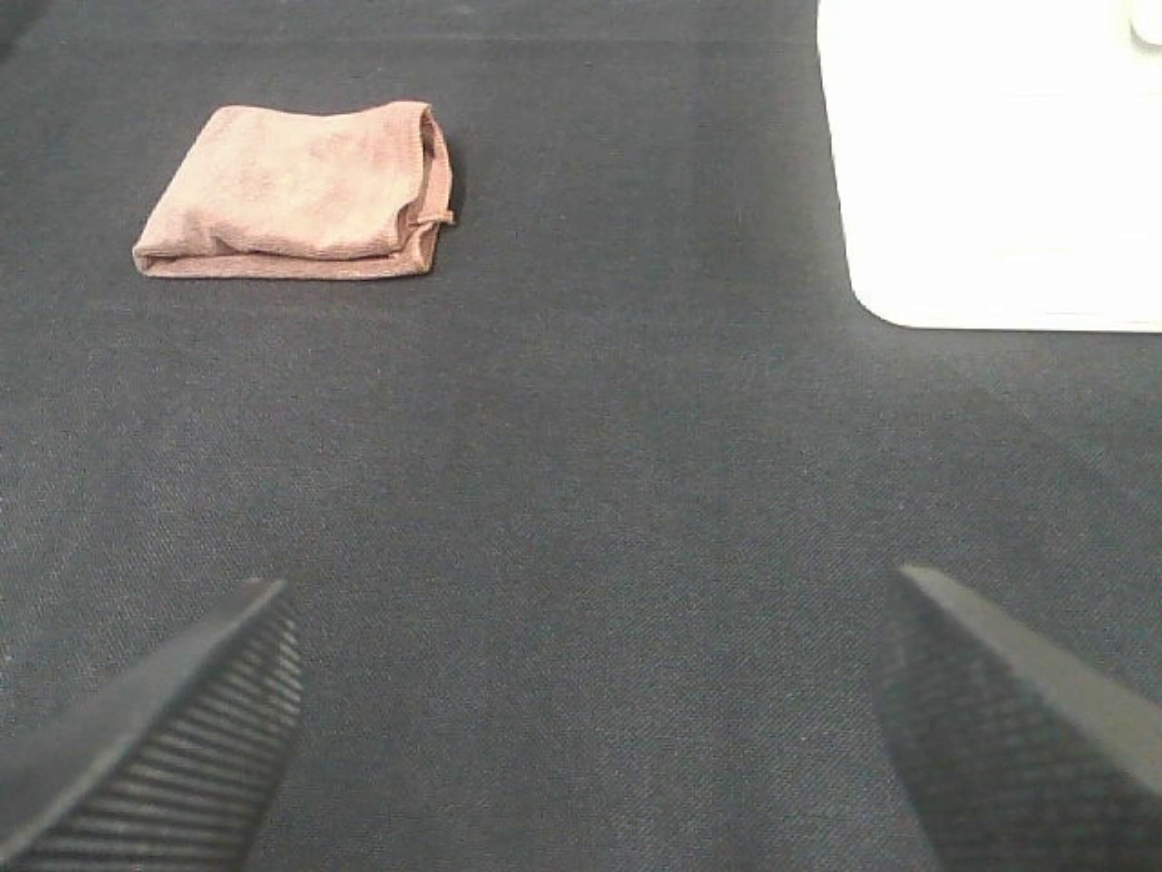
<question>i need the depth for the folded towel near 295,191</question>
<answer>approx. 531 millimetres</answer>
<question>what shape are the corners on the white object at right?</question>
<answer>rounded where visible</answer>
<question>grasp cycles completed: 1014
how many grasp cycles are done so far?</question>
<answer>1014 cycles</answer>
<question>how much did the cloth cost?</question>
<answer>can't tell from a photo</answer>
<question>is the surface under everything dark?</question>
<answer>Yes, it's a dark grey fabric-like surface.</answer>
